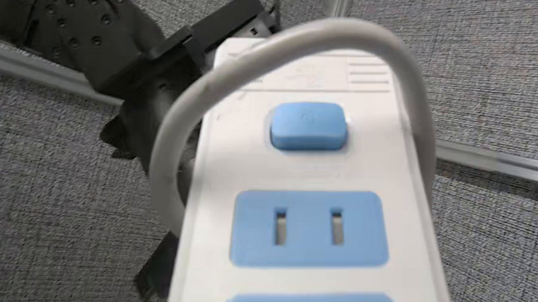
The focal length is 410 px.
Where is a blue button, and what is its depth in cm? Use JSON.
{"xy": [307, 125], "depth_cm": 10.7}
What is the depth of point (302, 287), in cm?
8.5
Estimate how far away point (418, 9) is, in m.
0.90
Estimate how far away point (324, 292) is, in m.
0.08
